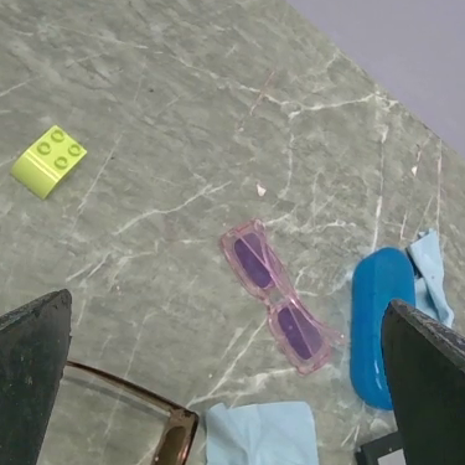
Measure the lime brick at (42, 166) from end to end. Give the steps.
True size ~ 5.2 cm
Edges: (24, 186), (71, 136)
Size in the image = sqrt((71 - 24)**2 + (186 - 136)**2) = 69 px
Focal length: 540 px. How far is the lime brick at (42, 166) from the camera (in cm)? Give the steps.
Depth = focal length * true size / size in the image = 540 * 5.2 / 69 = 40.7 cm
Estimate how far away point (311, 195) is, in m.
0.56
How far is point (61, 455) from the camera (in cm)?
35.2
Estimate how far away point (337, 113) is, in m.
0.63
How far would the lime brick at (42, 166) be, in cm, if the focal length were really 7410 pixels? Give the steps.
Depth = focal length * true size / size in the image = 7410 * 5.2 / 69 = 558.4 cm
